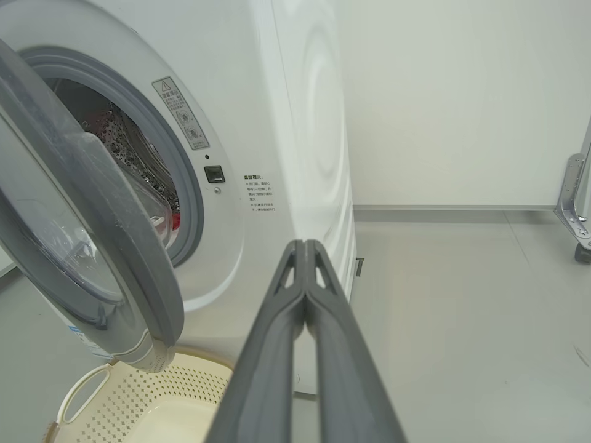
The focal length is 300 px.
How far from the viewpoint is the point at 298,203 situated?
33.3 cm

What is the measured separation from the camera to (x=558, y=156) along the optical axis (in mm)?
732

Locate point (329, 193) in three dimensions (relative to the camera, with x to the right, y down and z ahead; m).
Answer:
(0.052, -0.044, 0.483)

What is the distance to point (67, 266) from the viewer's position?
1.514 ft

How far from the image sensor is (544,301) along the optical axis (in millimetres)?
625

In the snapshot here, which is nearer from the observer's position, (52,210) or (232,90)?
(232,90)

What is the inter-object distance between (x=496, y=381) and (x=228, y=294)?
481 millimetres

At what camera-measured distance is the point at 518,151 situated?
0.753 meters

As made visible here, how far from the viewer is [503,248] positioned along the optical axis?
31.50 inches

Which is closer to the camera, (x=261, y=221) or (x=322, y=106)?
(x=261, y=221)

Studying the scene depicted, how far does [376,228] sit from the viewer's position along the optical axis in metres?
0.996

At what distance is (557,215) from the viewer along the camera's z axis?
0.808 meters

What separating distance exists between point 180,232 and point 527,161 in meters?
0.828

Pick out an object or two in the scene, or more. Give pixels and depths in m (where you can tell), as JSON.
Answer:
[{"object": "dimpled steel drum", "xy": [126, 148]}, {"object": "grey rubber seal", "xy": [192, 203], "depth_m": 0.376}]

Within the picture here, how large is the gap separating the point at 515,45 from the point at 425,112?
8.35 inches

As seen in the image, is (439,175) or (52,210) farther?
(439,175)

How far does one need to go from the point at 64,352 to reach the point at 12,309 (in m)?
0.382

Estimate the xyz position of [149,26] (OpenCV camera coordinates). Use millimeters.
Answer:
(-126, -169, 270)
